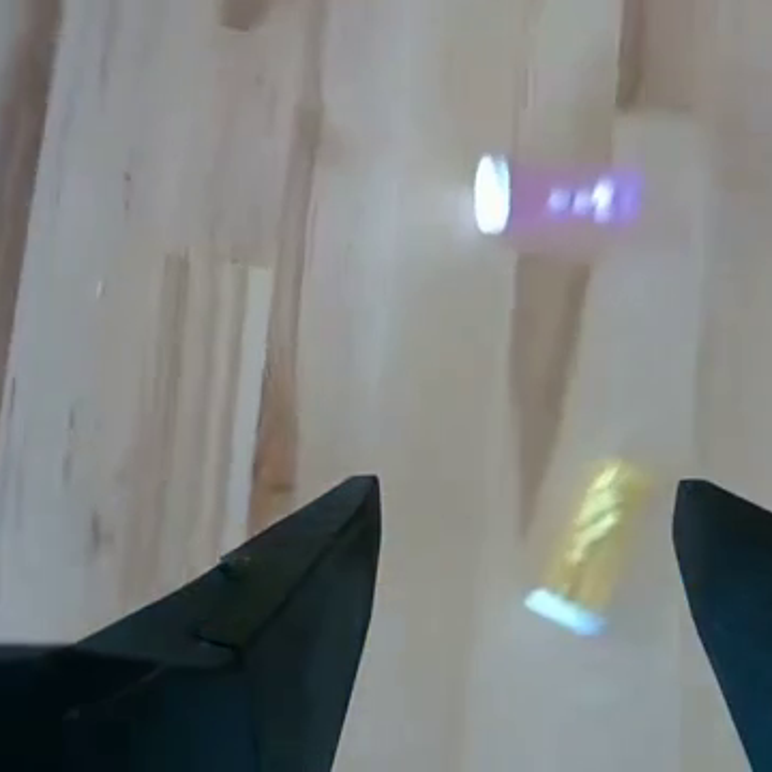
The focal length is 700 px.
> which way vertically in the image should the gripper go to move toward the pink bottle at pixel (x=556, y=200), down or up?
Up.
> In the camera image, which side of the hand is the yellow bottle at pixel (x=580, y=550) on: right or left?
Right.
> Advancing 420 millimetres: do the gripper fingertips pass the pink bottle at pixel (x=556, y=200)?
Yep.
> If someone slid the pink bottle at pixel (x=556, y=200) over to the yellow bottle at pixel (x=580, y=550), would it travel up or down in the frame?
Down.
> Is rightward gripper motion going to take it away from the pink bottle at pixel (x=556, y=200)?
Nope.
